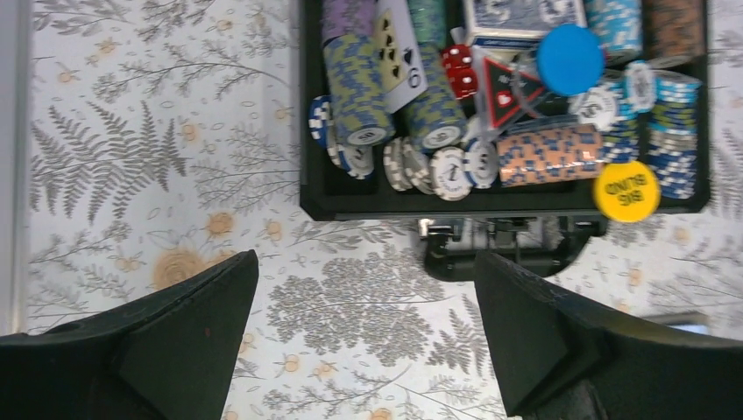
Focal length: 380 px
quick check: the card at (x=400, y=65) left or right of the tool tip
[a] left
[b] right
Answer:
b
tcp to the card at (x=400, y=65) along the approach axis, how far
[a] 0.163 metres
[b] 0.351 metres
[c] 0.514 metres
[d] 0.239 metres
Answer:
a
